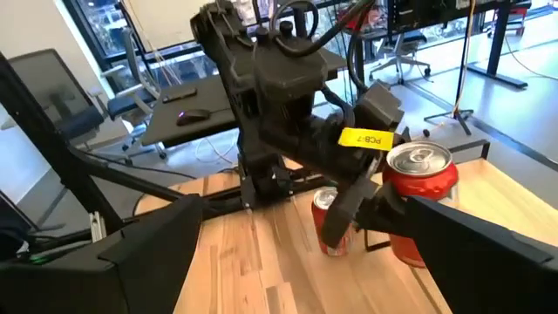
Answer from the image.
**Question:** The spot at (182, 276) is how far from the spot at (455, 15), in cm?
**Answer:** 255.9 cm

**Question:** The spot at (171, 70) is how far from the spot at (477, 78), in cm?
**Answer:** 317.1 cm

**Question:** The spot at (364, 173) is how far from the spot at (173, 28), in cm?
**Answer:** 305.8 cm

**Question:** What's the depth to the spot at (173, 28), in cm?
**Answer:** 278.2 cm

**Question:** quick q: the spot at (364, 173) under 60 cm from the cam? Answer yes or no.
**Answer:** yes

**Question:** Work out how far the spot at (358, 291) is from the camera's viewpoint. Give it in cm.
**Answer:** 46.0 cm

